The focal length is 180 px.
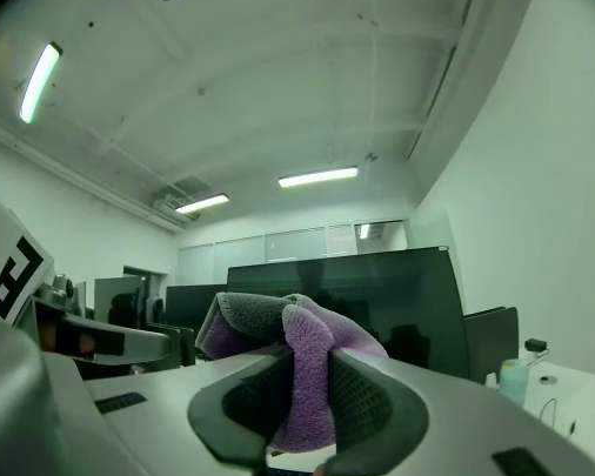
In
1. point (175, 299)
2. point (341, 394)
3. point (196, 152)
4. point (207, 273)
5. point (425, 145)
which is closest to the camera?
point (341, 394)

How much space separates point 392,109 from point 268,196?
8.965 ft

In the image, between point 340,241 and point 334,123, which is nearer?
point 334,123

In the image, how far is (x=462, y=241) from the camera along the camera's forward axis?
1.585 metres

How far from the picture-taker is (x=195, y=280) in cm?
375.7

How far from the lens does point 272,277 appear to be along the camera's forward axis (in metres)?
0.472

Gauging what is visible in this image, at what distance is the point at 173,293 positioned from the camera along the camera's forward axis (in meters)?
0.998

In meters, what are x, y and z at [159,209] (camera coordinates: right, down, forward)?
(-3.224, -0.726, 3.692)

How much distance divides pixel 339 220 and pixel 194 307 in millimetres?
2784

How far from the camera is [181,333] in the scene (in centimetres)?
64.9

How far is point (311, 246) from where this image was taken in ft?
10.771

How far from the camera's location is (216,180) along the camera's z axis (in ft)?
12.323

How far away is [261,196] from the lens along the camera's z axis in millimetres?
3782

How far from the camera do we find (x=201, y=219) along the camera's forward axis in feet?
13.577

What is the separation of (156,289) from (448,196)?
20.438ft

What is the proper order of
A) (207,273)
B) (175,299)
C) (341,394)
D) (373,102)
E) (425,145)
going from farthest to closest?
(207,273) → (425,145) → (373,102) → (175,299) → (341,394)

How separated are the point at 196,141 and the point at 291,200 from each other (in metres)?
2.031

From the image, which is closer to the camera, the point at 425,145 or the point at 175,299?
the point at 175,299

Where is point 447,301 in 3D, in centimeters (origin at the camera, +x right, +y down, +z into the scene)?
(36.6, 14.7, 33.2)

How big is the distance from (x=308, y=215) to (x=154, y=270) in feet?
12.524

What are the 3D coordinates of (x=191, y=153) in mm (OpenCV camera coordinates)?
(-1978, -1599, 3001)

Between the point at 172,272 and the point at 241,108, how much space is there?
12.989 feet

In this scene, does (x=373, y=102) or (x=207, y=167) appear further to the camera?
(x=207, y=167)
